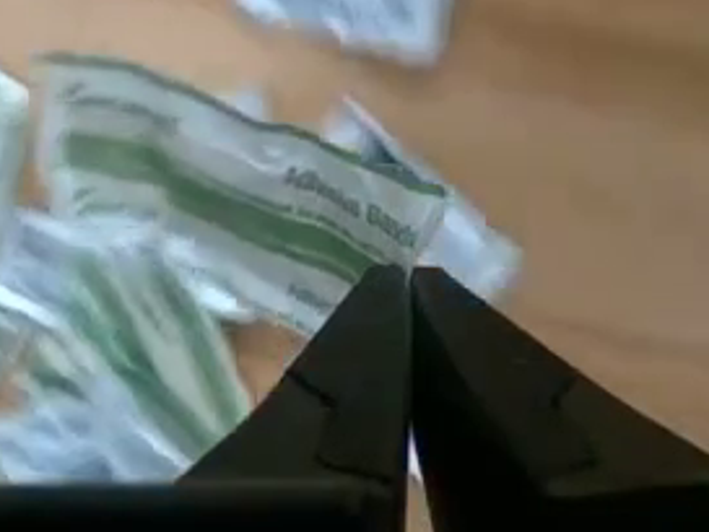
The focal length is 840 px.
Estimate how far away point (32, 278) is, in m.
0.23
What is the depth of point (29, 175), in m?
0.22
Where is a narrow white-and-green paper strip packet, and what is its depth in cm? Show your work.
Pixel: (276, 216)
Edge pixels: (184, 283), (249, 118)
Apparent size = √((249 − 184)² + (283 − 118)²) = 177 px
True size ≈ 4.6 cm
Distance = focal length × true size / apparent size = 840 × 4.6 / 177 = 21.8 cm
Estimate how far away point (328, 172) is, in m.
0.20
